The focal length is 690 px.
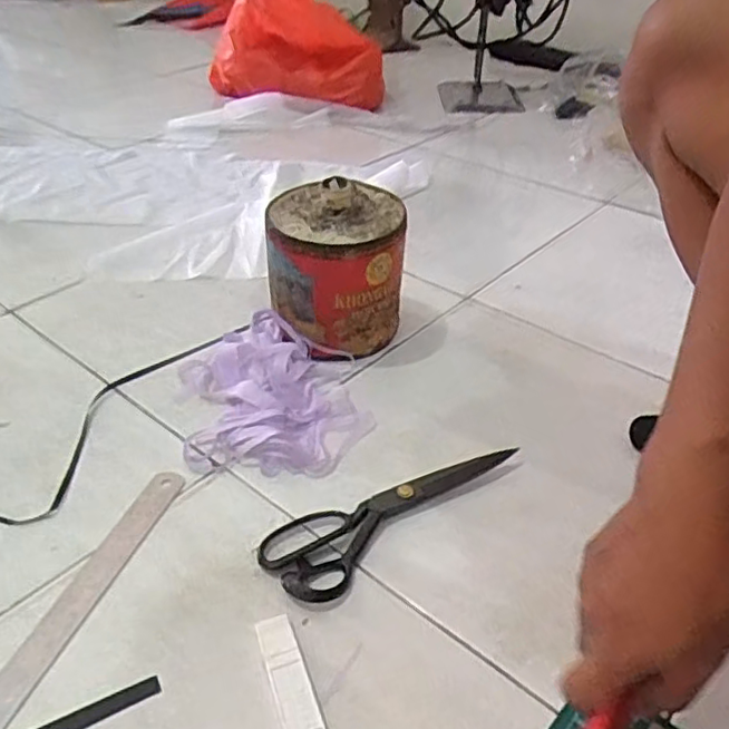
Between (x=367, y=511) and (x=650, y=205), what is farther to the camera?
(x=650, y=205)

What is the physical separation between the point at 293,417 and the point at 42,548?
0.244m

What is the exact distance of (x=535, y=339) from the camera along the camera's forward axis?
2.651 ft

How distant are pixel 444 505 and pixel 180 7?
205.6 centimetres

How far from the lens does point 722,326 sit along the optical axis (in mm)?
351

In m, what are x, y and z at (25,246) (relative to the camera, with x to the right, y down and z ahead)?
(-0.456, -0.158, 0.926)

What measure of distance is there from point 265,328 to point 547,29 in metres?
1.195

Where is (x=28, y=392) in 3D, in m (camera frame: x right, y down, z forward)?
(-0.340, 0.029, 0.697)

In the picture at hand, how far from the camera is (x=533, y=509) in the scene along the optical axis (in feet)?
1.966

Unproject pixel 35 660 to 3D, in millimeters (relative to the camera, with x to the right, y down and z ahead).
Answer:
(-227, 204, 475)

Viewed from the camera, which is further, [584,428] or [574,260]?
[574,260]

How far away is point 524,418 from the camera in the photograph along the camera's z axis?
0.693 m

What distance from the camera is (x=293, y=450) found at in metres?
0.629

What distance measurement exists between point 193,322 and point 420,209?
0.427m

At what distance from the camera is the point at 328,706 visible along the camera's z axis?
1.487 feet

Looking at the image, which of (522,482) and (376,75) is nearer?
(522,482)

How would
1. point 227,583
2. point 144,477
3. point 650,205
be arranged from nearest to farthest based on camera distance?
point 227,583
point 144,477
point 650,205

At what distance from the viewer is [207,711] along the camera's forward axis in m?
0.457

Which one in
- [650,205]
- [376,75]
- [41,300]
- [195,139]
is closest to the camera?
[41,300]

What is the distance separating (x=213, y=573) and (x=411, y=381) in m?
0.300

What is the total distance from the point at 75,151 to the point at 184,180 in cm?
19.5

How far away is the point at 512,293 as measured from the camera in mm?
893

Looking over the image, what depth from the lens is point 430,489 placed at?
1.961 ft
